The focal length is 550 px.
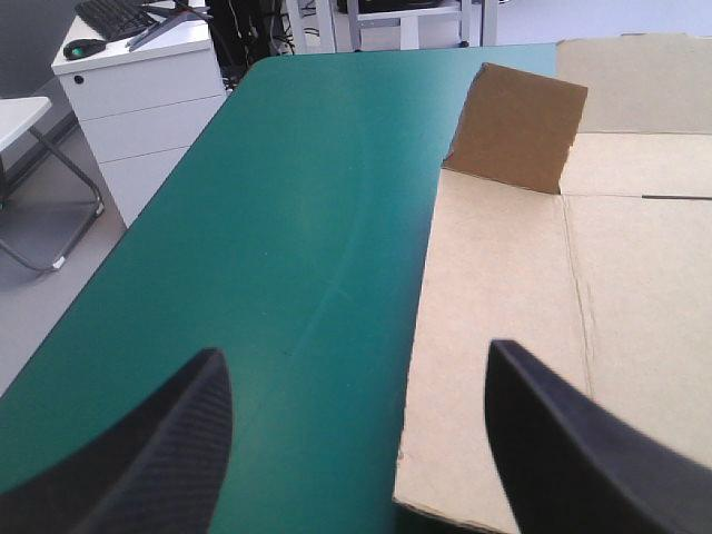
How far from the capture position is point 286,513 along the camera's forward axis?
26.7 centimetres

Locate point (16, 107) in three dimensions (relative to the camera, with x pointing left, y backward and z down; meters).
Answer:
(0.973, -1.614, -0.385)

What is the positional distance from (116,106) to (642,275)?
1.423m

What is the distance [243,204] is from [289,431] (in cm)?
23.1

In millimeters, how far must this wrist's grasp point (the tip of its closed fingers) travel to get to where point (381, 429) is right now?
190

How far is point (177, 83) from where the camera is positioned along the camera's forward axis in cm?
147.2

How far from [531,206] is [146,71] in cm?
127.6

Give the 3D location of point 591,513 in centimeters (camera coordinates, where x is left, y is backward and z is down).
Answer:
(-3.1, -7.1, 3.5)

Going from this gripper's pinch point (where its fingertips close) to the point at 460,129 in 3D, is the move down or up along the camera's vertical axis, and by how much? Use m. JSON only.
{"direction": "up", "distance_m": 0.115}

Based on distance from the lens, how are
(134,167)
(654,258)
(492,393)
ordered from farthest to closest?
(134,167), (654,258), (492,393)

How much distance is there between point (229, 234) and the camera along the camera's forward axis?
1.466 ft

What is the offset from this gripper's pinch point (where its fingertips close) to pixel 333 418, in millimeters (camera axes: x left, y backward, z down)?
(12, -185, 68)

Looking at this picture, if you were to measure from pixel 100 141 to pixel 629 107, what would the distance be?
1.390 meters

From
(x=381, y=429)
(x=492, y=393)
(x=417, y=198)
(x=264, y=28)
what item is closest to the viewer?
(x=492, y=393)

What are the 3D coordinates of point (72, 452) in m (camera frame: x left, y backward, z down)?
(0.154, -0.307, 0.117)

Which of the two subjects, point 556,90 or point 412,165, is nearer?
point 556,90

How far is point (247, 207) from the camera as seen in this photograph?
47.4cm

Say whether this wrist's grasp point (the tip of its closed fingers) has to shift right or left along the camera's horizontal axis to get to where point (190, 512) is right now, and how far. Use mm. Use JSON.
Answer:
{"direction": "left", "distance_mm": 29}

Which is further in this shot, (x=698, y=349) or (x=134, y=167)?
(x=134, y=167)

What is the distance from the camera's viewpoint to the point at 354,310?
0.366m

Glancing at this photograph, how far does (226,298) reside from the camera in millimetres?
388

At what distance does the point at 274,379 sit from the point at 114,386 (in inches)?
3.92

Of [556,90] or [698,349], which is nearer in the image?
[698,349]

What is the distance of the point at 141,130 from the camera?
1.527 metres

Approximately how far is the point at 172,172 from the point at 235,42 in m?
1.835

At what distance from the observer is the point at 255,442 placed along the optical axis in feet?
0.981

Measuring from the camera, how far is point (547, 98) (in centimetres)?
39.8
